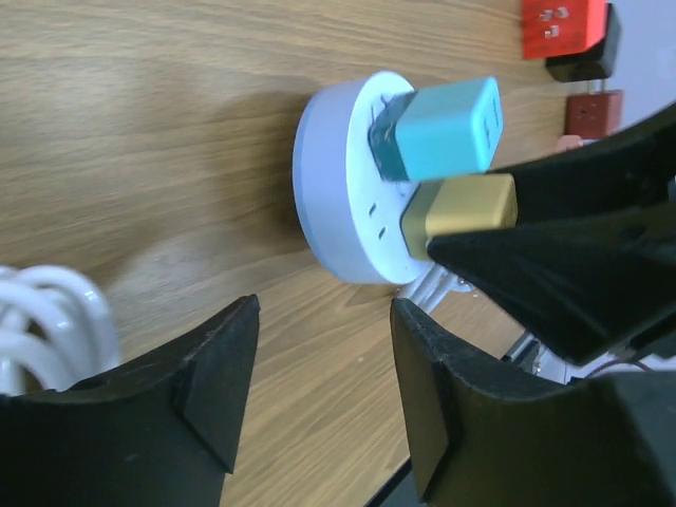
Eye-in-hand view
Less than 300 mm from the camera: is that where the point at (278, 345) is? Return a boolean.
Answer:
True
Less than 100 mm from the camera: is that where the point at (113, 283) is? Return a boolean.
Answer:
False
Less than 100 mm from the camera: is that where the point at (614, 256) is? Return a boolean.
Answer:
False
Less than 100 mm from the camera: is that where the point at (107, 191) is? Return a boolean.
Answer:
False
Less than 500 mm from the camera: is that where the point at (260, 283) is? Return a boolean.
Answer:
True
